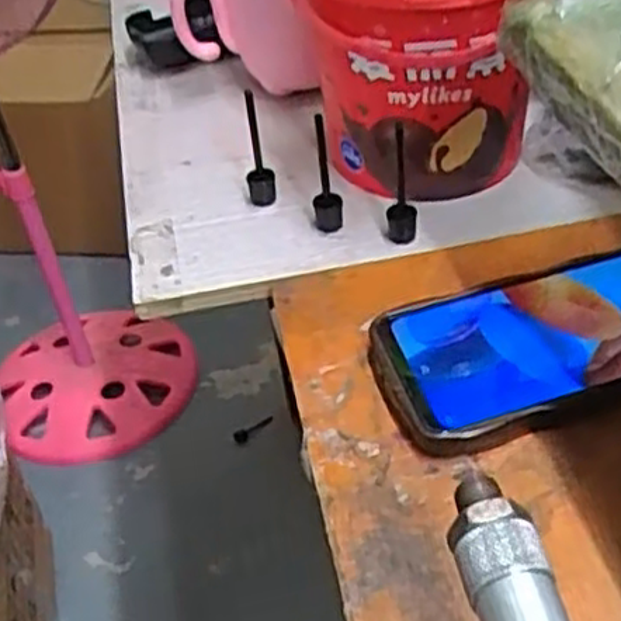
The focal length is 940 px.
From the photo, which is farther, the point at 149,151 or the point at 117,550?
the point at 117,550

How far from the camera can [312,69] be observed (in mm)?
555

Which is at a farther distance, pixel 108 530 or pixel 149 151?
pixel 108 530

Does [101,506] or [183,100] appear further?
[101,506]

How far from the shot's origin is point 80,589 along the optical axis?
1187 mm

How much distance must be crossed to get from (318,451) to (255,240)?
14.7cm

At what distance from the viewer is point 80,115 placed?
1.40 meters

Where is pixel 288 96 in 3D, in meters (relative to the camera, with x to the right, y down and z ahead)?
(-0.013, -0.131, 0.579)

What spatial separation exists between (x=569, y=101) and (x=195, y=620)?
38.09 inches

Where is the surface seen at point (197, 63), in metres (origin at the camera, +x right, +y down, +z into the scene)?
(-0.072, -0.158, 0.613)

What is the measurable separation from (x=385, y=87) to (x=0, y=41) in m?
0.70

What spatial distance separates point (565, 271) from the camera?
41.3 centimetres

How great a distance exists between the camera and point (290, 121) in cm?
56.0

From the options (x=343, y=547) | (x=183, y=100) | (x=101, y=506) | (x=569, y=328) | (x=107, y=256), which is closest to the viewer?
(x=343, y=547)

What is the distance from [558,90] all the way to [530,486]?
14.3cm

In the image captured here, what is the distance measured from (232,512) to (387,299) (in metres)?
0.88

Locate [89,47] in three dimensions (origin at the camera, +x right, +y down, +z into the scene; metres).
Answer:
(-0.356, -0.426, 1.565)

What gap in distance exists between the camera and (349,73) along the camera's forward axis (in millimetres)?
453

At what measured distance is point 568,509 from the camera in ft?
1.09

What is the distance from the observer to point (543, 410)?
358 millimetres

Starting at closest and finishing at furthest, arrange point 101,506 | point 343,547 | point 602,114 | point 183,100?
point 602,114 → point 343,547 → point 183,100 → point 101,506

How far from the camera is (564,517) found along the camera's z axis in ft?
1.08

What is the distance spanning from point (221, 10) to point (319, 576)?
0.76 meters
